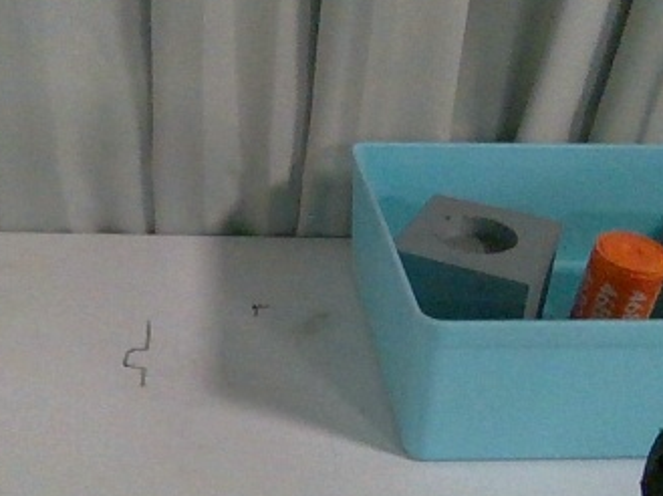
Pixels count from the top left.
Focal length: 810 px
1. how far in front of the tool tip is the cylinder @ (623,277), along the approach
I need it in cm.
Roughly 32.0 cm
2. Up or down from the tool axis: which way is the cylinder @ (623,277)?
Down
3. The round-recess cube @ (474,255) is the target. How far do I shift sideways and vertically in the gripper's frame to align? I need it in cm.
14.5 cm right, then 17.0 cm down
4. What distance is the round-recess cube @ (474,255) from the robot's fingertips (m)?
Roughly 0.422 m
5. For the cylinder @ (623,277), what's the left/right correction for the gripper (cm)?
22.0 cm right
